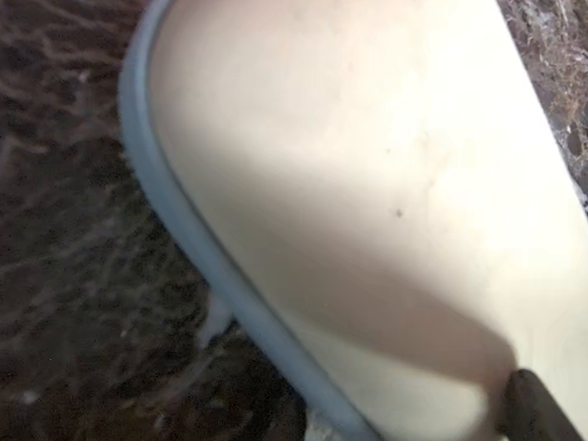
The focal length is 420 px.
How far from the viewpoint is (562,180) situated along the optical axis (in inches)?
4.24

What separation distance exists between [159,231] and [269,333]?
0.100ft

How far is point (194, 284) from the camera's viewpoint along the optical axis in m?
0.099

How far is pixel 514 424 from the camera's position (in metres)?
0.087

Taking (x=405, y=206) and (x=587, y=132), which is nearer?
(x=405, y=206)

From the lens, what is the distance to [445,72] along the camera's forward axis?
84mm

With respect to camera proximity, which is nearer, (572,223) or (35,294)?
(35,294)

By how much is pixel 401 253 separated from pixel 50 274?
0.062 meters

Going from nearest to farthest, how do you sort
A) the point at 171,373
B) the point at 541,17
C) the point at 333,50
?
the point at 333,50, the point at 171,373, the point at 541,17

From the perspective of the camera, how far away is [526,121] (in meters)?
0.098

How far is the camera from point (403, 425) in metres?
0.089

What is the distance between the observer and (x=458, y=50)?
0.086 metres

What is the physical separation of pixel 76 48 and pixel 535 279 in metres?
0.111

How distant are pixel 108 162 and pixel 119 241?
0.56 inches

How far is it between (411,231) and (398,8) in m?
0.043

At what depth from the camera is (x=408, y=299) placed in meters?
0.084

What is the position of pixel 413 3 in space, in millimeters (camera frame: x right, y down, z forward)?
(25, -42, 80)

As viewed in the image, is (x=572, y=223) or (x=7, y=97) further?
(x=572, y=223)

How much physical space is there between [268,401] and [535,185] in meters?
0.080

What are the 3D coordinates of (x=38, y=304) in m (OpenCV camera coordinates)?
(-0.041, 0.012, 0.087)

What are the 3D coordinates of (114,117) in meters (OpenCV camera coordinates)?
(-0.033, -0.019, 0.089)

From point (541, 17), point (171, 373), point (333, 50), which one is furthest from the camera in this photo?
point (541, 17)

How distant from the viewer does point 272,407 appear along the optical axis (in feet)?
0.315
